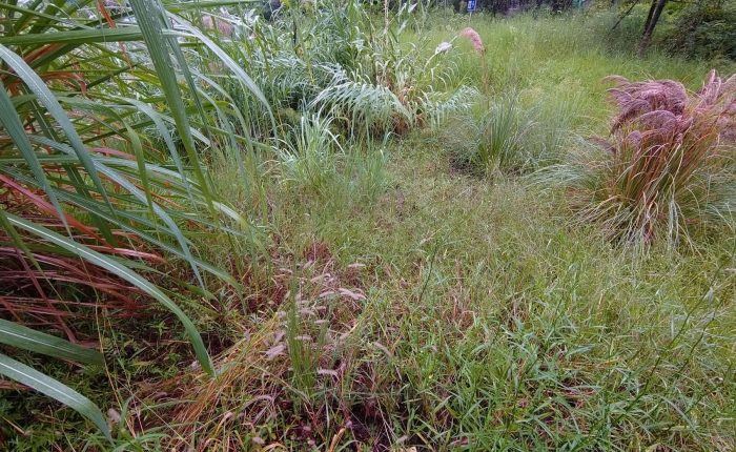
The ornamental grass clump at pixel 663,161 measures one hundred twenty-two centimetres across.
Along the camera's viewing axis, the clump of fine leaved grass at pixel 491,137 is three hundred seventy-three centimetres out.
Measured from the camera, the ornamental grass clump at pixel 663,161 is two hundred eighty-three centimetres away.
